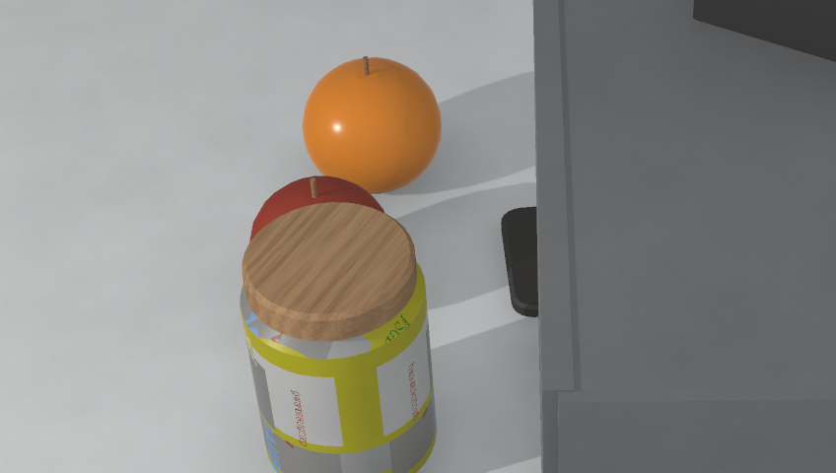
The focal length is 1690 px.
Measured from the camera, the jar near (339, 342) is 66.0 centimetres away.
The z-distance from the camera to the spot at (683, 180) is 44.8 centimetres.
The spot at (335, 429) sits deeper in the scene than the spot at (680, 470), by 28.0 centimetres.
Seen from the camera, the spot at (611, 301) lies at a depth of 41.6 centimetres.
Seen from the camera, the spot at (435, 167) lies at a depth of 88.8 centimetres.
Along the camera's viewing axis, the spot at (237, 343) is 80.0 centimetres out.
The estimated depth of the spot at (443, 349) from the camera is 78.8 centimetres.
